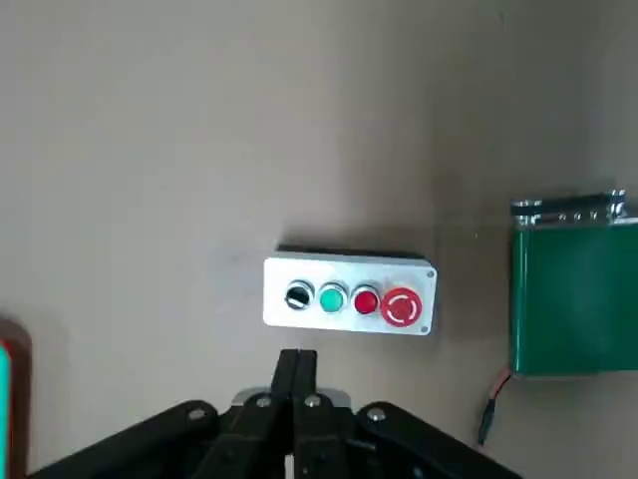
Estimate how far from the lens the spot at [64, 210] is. Roughly 44.8 cm
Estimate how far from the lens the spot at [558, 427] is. Roughly 47.7 cm
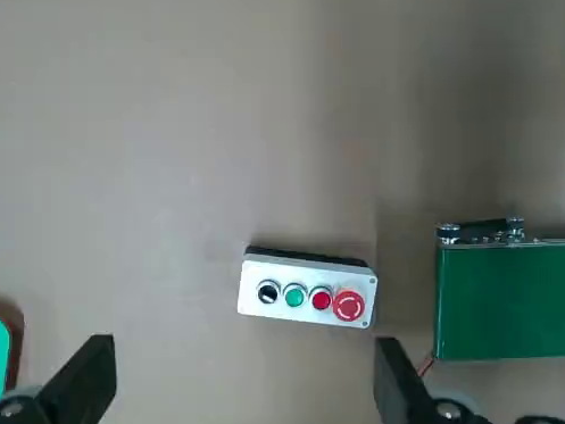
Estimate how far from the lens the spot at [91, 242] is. Roughly 60.3 cm
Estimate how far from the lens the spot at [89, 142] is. Roughly 57.5 cm
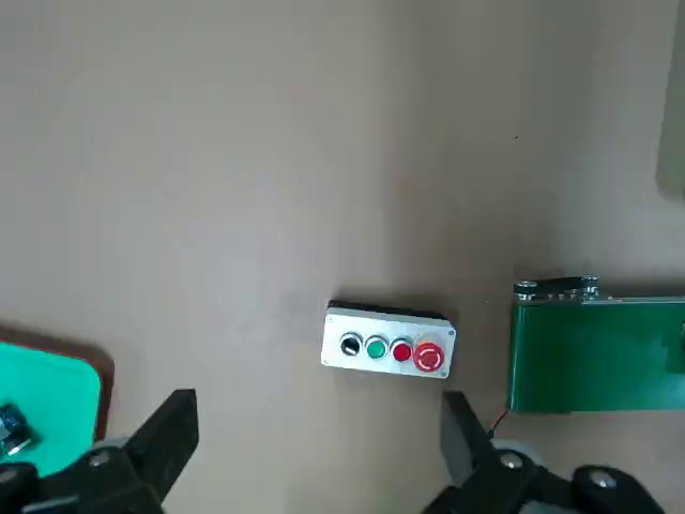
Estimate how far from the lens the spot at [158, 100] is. Roughly 54.5 cm
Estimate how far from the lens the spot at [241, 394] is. Roughly 62.4 cm
